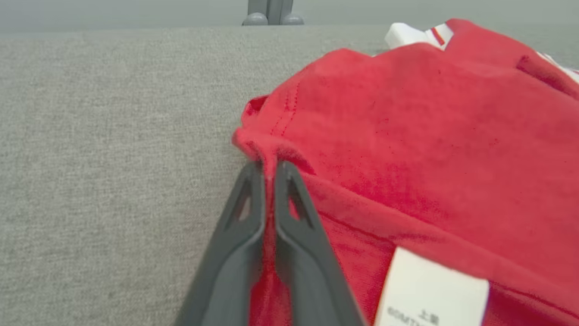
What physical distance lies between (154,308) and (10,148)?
0.11m

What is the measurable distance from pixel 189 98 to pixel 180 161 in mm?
52

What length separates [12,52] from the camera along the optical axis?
233 millimetres

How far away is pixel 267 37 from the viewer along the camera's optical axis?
0.29m

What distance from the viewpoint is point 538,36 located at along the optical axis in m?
0.37

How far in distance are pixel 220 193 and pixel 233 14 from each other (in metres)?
0.48

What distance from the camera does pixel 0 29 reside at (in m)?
0.48

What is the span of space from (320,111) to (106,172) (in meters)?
0.10

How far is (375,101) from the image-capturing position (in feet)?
0.57

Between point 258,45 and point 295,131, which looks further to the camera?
point 258,45

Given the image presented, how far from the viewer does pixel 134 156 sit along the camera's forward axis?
0.18m

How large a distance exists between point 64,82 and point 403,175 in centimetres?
20.0

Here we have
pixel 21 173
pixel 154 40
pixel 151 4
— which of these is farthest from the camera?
pixel 151 4

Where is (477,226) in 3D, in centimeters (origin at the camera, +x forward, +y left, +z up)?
(14.5, -7.1, -2.4)

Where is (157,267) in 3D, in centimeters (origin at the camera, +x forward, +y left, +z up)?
(14.2, 5.1, -4.1)

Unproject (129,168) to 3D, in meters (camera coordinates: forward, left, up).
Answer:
(0.171, 0.076, -0.003)

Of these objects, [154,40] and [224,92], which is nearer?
[224,92]

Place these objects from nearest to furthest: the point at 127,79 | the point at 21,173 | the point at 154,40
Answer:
the point at 21,173 < the point at 127,79 < the point at 154,40

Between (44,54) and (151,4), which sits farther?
(151,4)

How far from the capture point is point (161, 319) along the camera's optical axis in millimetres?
129

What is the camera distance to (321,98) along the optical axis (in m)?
0.17

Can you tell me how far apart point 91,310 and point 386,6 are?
66.6cm

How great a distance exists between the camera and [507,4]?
2.398 ft
